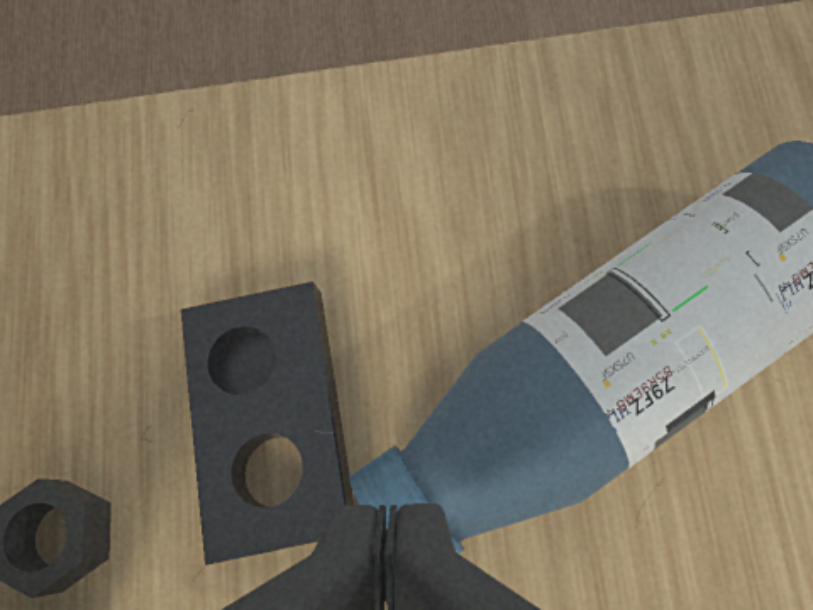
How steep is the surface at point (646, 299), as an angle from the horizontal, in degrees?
17
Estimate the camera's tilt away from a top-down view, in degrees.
18
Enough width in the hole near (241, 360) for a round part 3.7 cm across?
no
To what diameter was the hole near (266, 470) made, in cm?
1.9
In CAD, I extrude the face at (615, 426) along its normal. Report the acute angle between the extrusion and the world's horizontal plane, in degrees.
56
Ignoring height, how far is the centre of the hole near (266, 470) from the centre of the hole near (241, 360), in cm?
3.1
